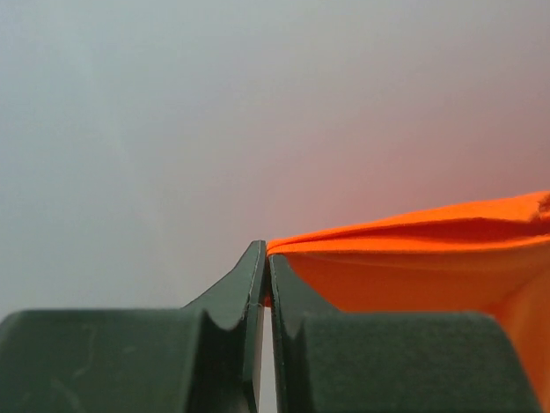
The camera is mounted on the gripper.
Is the surface at <361, 171> nearer the camera than the surface at <85, 87>, or is it the reverse? Use a full sentence. Answer: Weighing the surface at <361, 171> against the surface at <85, 87> for camera distance, the nearer is the surface at <85, 87>.
At what distance from the camera does the surface at <388, 171> appear? Give it in cm. No need to be exact. Use a full sentence. Answer: In camera coordinates, the surface at <388, 171> has a depth of 33 centimeters.
What's the range from the camera to the surface at <11, 199>? Give it in cm. No need to be exact. Tell me briefly. Answer: The depth of the surface at <11, 199> is 28 centimeters.
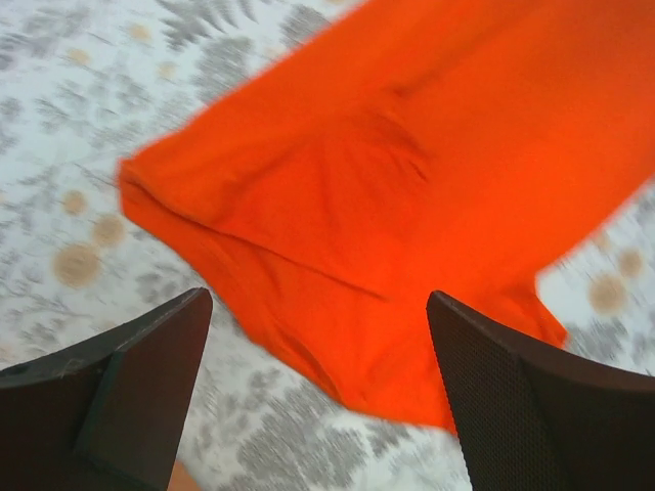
At what distance from the camera does the surface at <388, 419> appear? Give it in cm. No need to be exact. Use a full sentence. Answer: In camera coordinates, the surface at <388, 419> has a depth of 37 centimeters.
What's the range from the camera to the surface at <291, 74>? Give it in cm. No need to be exact. Tell me briefly. Answer: The depth of the surface at <291, 74> is 37 centimeters.
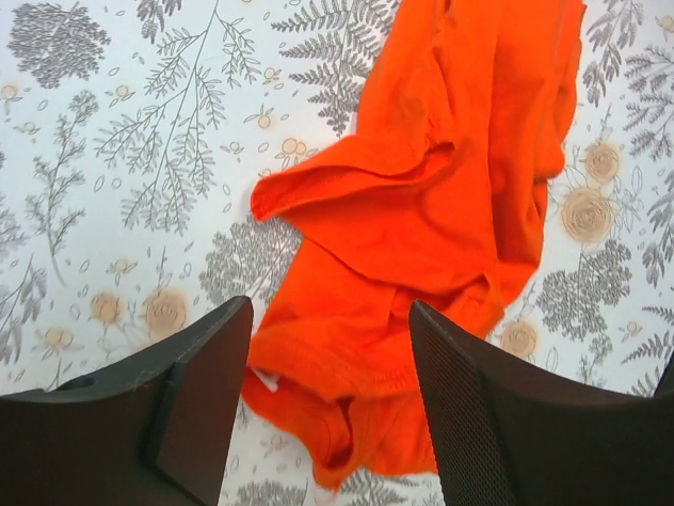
At what distance from the camera does the surface at <261, 439> appear? Give it in cm. No need to be exact. Use a full sentence. Answer: In camera coordinates, the surface at <261, 439> has a depth of 28 centimeters.
What's the range from the camera to the surface at <571, 160>? Give it in cm. No need to be exact. Tell me briefly. Answer: The depth of the surface at <571, 160> is 31 centimeters.
